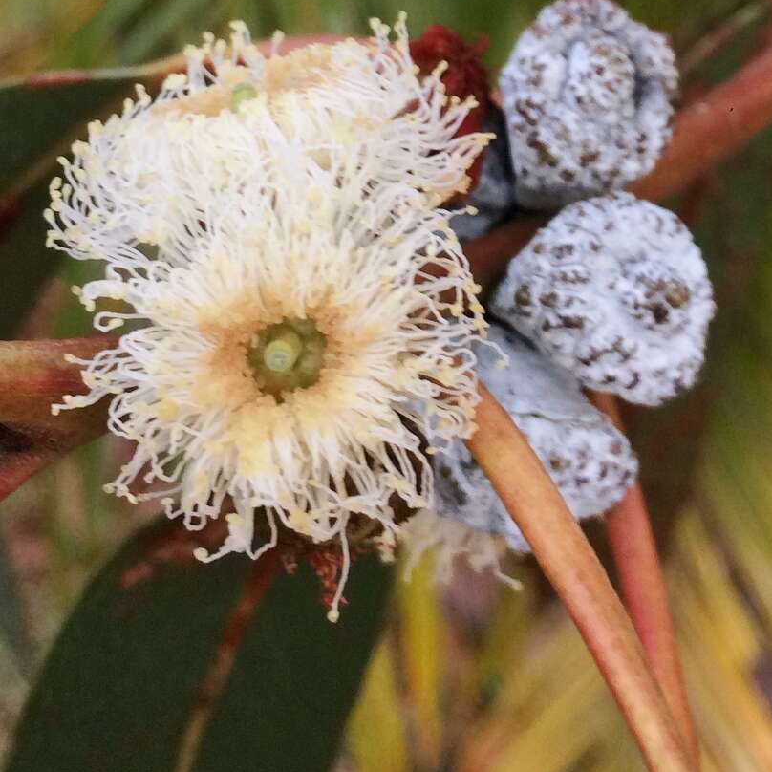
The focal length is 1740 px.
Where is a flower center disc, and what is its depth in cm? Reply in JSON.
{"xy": [287, 356], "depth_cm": 18.2}
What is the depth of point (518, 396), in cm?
18.8
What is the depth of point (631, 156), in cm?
19.9
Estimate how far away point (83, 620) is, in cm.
22.8
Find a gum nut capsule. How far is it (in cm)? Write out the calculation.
Position in the image: (549, 437)
Endpoints: (459, 520), (584, 396)
Span in the image = sqrt((584 - 459)^2 + (520 - 396)^2) = 176 px
Physical span: about 1.9 cm
Depth = focal length * physical span / span in the image = 1740 * 1.9 / 176 = 18.8 cm
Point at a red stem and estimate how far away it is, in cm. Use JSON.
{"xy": [649, 592], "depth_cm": 19.0}
